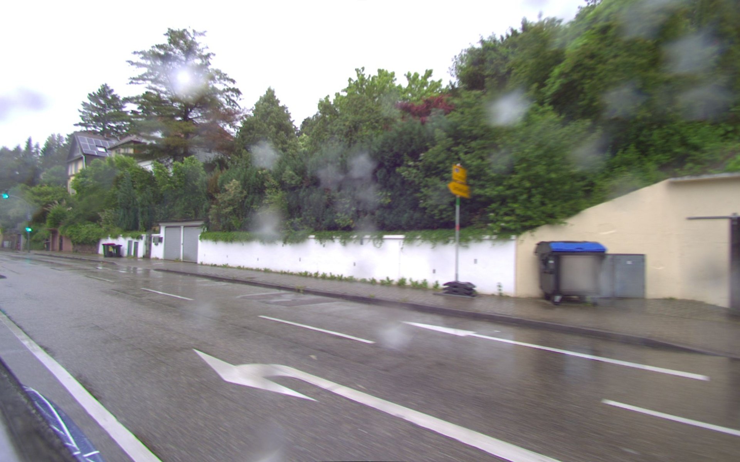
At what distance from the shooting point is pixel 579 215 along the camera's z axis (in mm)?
9923

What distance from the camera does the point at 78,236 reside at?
35006 mm

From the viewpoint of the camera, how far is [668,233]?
984 centimetres

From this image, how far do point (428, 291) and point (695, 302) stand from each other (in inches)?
259

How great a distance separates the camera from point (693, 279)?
378 inches

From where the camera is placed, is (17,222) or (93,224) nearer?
(93,224)

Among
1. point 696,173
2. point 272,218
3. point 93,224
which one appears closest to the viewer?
point 696,173

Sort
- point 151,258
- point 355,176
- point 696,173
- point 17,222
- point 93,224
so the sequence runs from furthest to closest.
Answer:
1. point 17,222
2. point 93,224
3. point 151,258
4. point 355,176
5. point 696,173

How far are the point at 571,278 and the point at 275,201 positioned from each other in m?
11.8

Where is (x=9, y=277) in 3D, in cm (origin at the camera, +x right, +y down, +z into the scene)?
(-1172, 154, 1272)

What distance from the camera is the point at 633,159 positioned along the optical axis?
10.7 meters

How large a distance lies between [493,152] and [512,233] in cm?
236

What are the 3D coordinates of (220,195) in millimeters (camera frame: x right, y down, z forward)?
(-7356, -1731, 19720)

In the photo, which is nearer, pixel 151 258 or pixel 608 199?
pixel 608 199

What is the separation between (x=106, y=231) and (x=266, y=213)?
21.5 m

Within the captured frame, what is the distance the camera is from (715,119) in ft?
36.6

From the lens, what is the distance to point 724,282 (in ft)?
30.1

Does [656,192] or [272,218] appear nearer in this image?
[656,192]

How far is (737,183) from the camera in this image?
9.04m

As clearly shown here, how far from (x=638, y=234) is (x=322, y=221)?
1035 centimetres

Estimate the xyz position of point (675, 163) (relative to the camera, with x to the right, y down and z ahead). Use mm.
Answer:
(8696, -1788, 10750)

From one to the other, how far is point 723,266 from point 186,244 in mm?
24287

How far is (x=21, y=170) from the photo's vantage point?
68.3 metres
